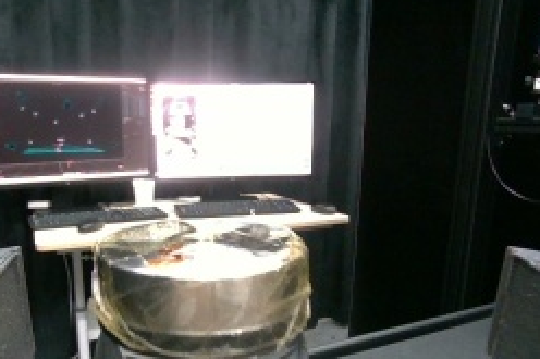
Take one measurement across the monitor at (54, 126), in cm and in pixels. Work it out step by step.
Actual size ≈ 36.9 cm
Endpoints: (52, 77), (57, 181)
Size in pixels = √((57 - 52)² + (181 - 77)²) = 104 px
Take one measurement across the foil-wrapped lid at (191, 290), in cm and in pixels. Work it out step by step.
Actual size ≈ 5.1 cm
Endpoints: (94, 286), (307, 295)
Size in pixels = √((307 - 94)² + (295 - 286)²) = 213 px
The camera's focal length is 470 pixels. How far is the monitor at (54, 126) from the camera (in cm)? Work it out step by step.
Distance = focal length · actual size / size in pixels = 470 · 36.9 / 104 = 166.8 cm
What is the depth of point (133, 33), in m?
1.916
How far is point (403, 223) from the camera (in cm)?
156.7
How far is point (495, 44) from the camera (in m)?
1.229
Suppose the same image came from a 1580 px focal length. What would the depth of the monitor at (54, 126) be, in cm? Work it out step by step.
Distance = focal length · actual size / size in pixels = 1580 · 36.9 / 104 = 560.6 cm
